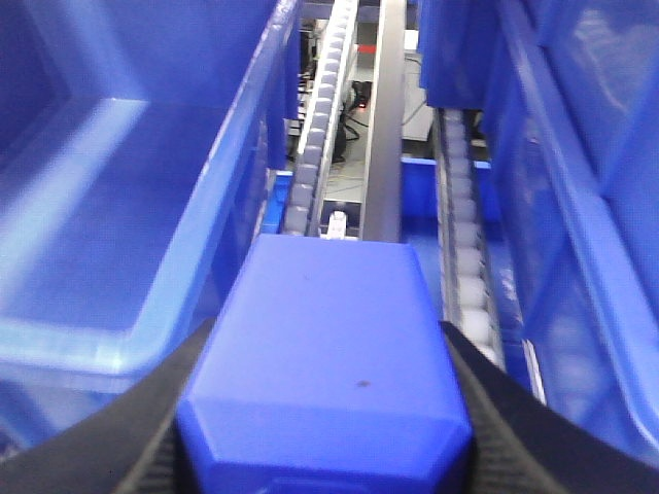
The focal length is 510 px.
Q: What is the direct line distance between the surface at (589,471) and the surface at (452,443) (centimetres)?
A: approximately 1.8 cm
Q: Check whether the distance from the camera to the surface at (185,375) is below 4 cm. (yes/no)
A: no
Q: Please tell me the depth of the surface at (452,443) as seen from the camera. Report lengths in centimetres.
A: approximately 7.2 cm
